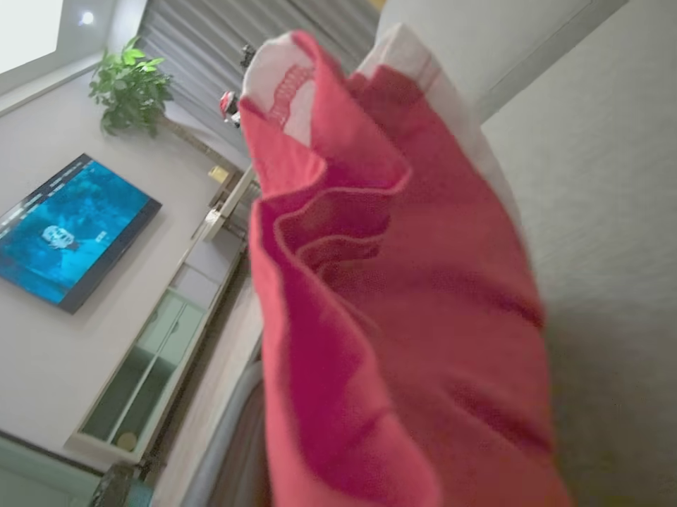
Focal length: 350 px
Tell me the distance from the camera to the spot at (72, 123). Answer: 2.72 metres.
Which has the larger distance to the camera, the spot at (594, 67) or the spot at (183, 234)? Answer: The spot at (183, 234).
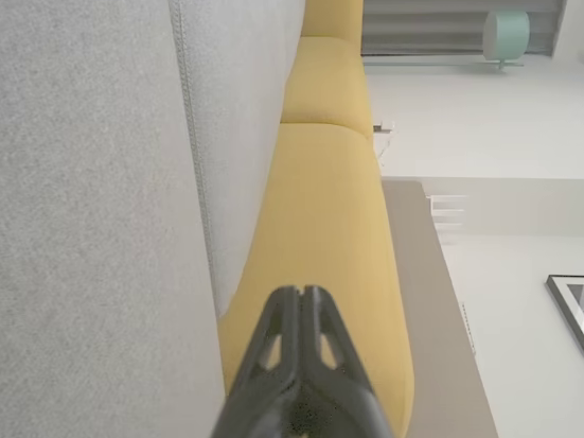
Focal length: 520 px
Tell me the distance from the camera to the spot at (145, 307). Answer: 0.34 metres.
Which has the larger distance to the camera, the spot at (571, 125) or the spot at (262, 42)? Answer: The spot at (571, 125).
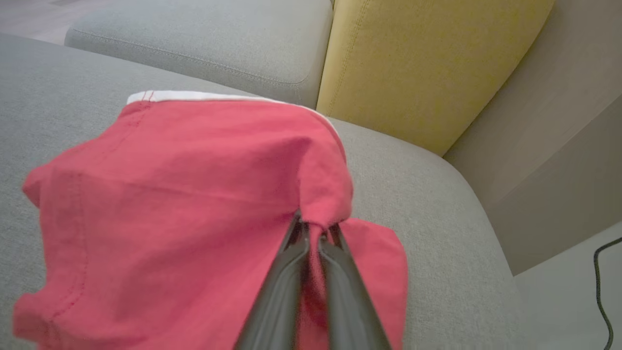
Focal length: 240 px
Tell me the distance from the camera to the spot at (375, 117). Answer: 0.54 metres.
